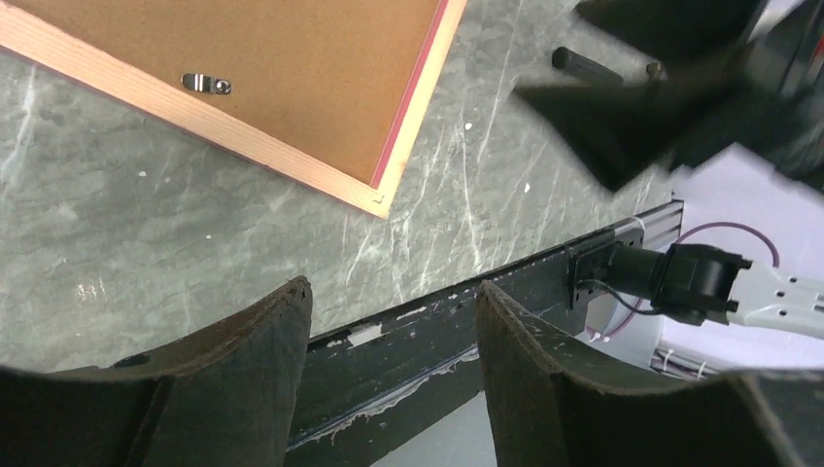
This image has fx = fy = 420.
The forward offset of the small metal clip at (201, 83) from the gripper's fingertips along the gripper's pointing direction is 10.1cm.
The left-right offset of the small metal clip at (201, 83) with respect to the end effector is 9.5cm to the left.
